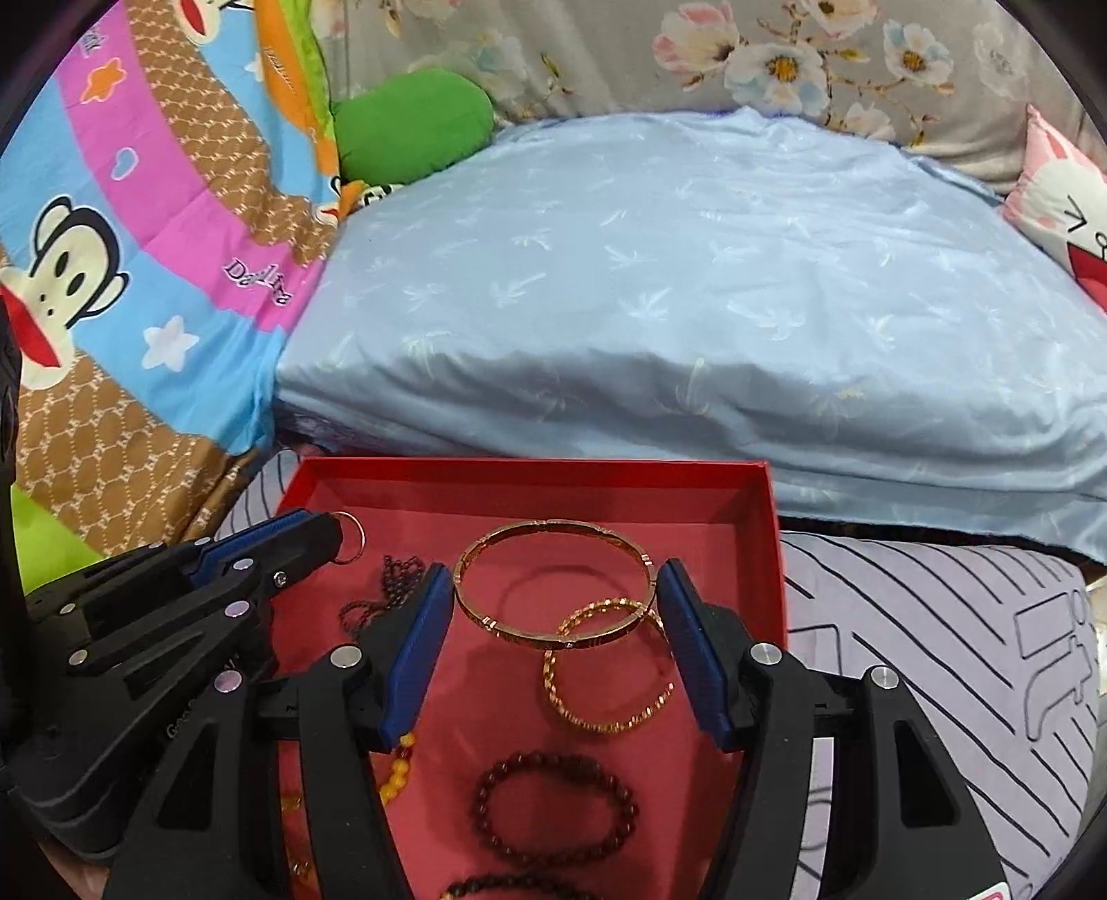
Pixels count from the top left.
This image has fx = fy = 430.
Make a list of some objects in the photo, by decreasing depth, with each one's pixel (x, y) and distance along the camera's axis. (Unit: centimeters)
1. green pillow: [410, 127], 59.6 cm
2. light blue pillow: [862, 320], 22.0 cm
3. black bead necklace: [400, 579], 20.1 cm
4. red box: [486, 702], 16.6 cm
5. dark brown bead bracelet: [578, 769], 14.0 cm

